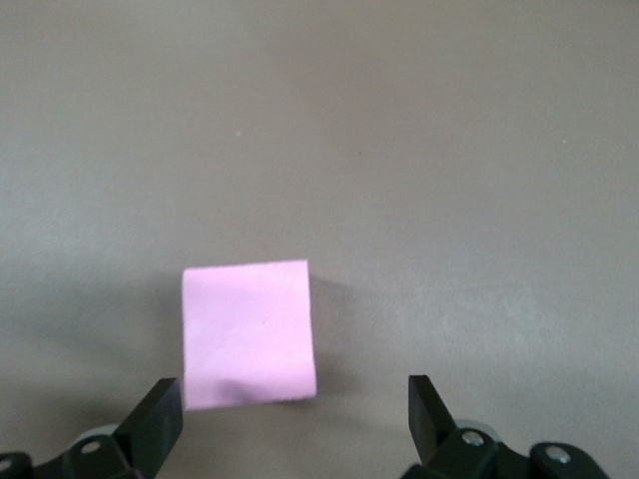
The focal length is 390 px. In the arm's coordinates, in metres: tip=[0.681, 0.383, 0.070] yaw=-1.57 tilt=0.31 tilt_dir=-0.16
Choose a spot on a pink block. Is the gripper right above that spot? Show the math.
Pink block: pixel (247, 311)
Spot straight below the gripper: (296, 375)
Error right in the image ≈ -0.023 m
Error up in the image ≈ 0.030 m
Image right, in the arm's axes = (cos(yaw), sin(yaw)) = (cos(-1.57), sin(-1.57)) = (0.001, -1.000)
Image up, in the arm's axes = (-sin(yaw), cos(yaw)) = (1.000, 0.001)
Move = error right × image right + error up × image up = -0.023 × (0.001, -1.000) + 0.030 × (1.000, 0.001) = (0.030, 0.023) m
New position = tip + move = (0.681, 0.383) + (0.030, 0.023) = (0.711, 0.406) m
Distance to move = √(0.030² + 0.023²) = 0.038 m
Lined up (within 0.02 m)? 0.038 ≥ 0.02, so no
